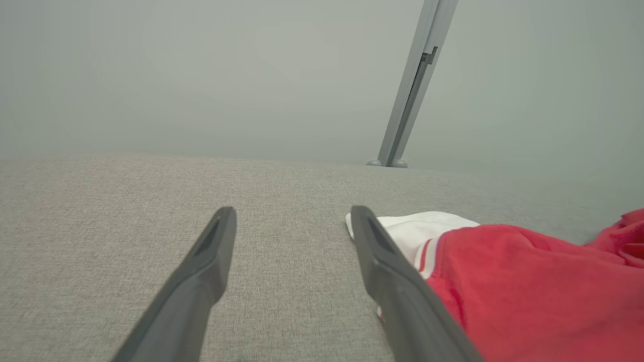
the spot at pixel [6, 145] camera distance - 0.560 m
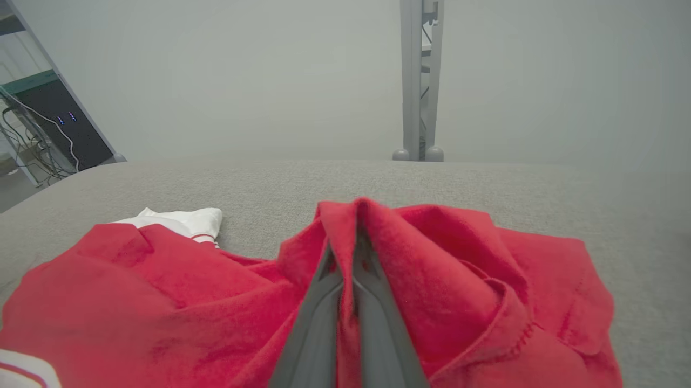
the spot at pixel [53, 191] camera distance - 0.431 m
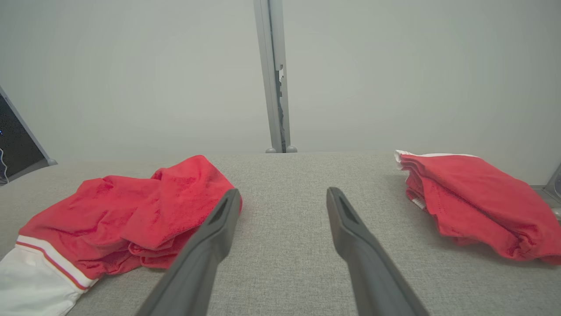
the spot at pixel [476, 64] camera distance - 0.571 m
